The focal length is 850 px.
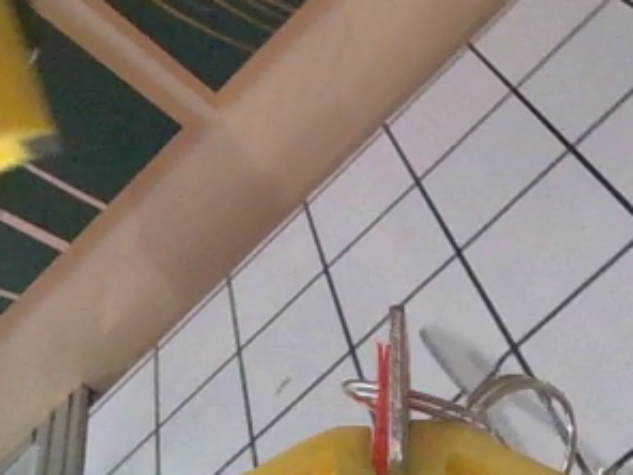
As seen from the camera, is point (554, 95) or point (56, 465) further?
point (56, 465)

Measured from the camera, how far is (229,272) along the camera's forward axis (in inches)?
31.24

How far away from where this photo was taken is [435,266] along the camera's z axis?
0.57 m

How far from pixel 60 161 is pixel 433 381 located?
16.61 inches

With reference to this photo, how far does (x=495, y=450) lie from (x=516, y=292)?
0.43 metres

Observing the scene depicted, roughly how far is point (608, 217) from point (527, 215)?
6.3cm

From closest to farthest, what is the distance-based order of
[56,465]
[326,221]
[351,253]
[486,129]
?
[486,129] < [351,253] < [326,221] < [56,465]

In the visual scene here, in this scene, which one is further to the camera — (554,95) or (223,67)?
(223,67)

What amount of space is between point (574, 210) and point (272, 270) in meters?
0.30

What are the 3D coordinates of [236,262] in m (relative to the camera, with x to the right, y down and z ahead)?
(-0.078, 0.023, 0.849)

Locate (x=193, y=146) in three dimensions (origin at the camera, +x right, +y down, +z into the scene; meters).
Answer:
(-0.112, -0.084, 0.781)

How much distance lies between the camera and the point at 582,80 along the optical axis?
22.21 inches

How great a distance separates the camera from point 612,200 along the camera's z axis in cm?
48.4

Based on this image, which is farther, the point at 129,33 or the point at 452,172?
the point at 129,33

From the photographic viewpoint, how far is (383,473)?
0.08 meters

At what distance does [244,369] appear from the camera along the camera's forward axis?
0.68 meters

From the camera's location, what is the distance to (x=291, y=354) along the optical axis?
64.0cm

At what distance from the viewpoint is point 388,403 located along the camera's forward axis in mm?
86

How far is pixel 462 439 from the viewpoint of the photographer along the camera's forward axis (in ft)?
0.28

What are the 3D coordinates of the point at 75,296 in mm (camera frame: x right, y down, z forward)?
(-232, 56, 843)

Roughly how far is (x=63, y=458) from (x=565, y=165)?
1.808ft

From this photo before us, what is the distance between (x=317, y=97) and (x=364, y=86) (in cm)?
4.5

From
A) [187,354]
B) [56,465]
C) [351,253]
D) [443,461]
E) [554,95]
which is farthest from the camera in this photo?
[56,465]
